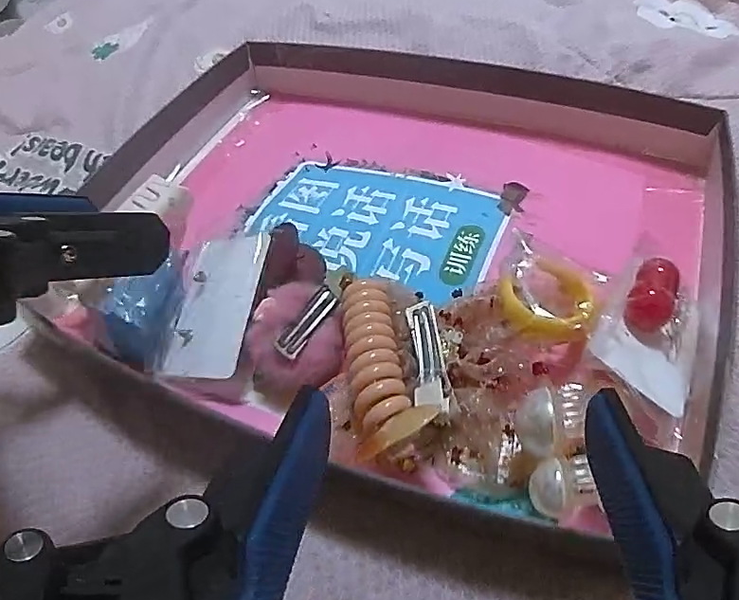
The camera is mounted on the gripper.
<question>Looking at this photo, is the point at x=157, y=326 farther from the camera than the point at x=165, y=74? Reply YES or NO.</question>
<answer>NO</answer>
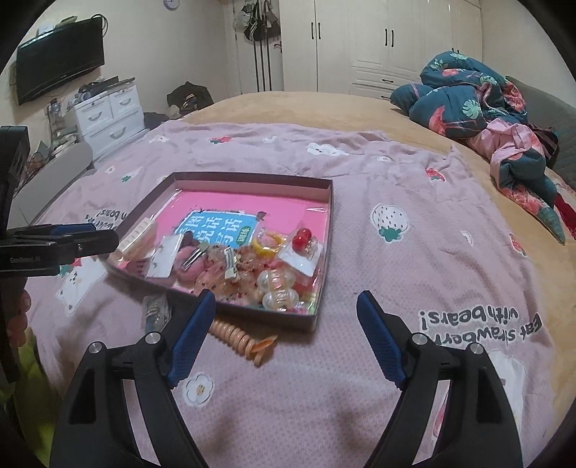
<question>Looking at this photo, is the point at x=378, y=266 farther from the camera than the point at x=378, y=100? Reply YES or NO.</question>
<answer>NO</answer>
